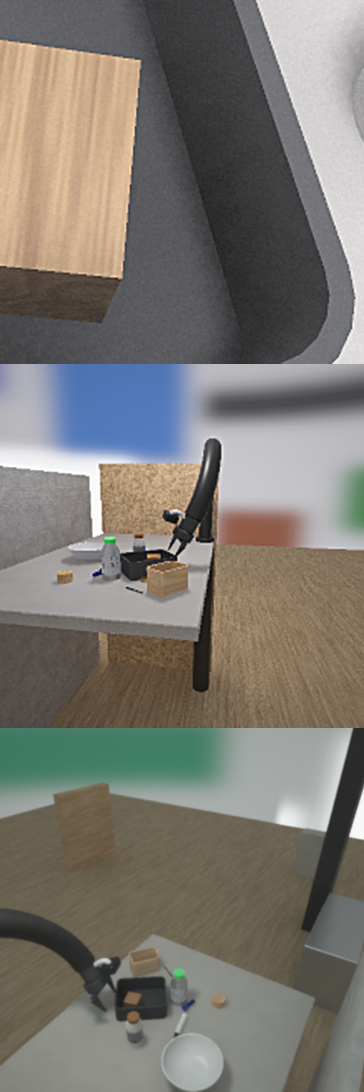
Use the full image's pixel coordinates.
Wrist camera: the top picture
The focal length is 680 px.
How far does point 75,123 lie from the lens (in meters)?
0.114

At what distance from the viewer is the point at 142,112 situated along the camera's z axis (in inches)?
6.41

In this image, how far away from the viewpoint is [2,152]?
11.0 cm

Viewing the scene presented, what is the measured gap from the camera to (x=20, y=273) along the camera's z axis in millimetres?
107

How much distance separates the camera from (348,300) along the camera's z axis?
0.103 metres
